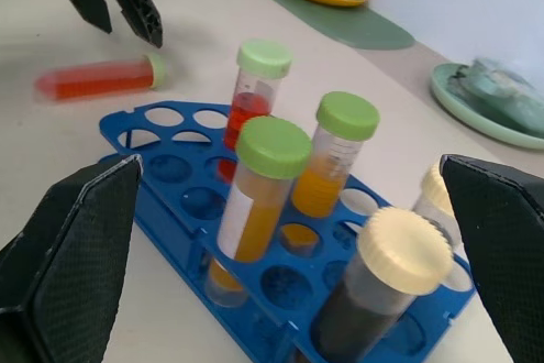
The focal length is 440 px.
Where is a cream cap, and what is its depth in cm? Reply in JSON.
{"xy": [403, 250], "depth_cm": 16.0}
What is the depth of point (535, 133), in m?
0.518
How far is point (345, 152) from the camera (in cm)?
24.2
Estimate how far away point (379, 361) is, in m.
0.203
